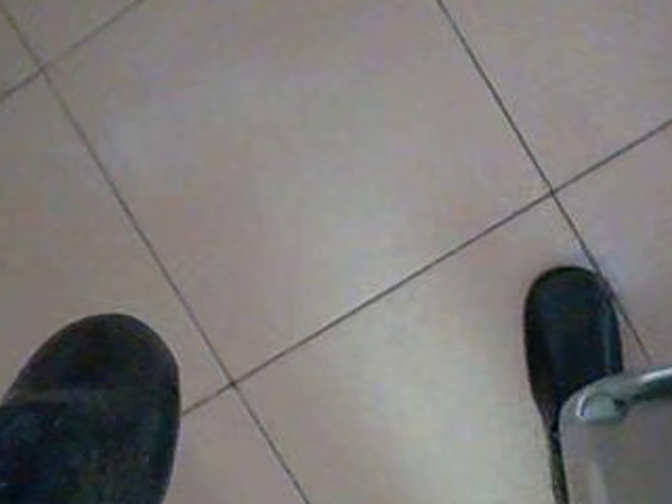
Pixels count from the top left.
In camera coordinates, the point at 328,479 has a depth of 0.703 meters.
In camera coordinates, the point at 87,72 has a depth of 0.712 meters.
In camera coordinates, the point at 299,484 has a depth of 0.706 meters.
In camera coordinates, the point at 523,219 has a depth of 0.652 meters.
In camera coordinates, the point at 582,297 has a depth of 0.635 meters.
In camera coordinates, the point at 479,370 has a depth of 0.670 meters.
